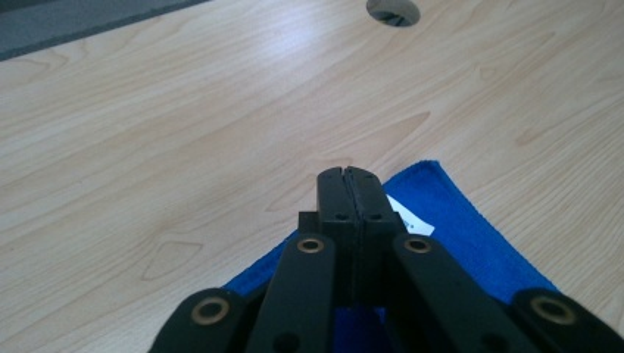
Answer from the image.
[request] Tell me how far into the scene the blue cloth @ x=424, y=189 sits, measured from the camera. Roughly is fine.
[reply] 0.19 meters.
